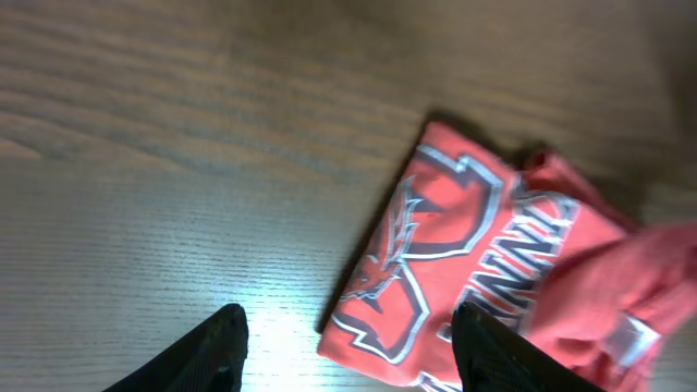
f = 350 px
**Work out how far the surface at <44, 127> is from the camera's viewpoint. Answer in a sentence.**
It's about 0.187 m away.

**If I'm looking through this camera, how far away is the surface at <520, 285>? Tell me briefly.**
Looks like 0.226 m.

**Report the point-to-point distance between the surface at <543, 141> and the surface at <52, 25>. Tell me briefly.**
Around 0.309 m, point to point.

**Estimate the camera's range to the surface at <319, 223>. Answer in a sentence.**
The depth is 0.233 m.

**Estimate the real-world distance between the surface at <121, 107> and the surface at <44, 127>. Tell me briefly.**
Approximately 0.040 m.

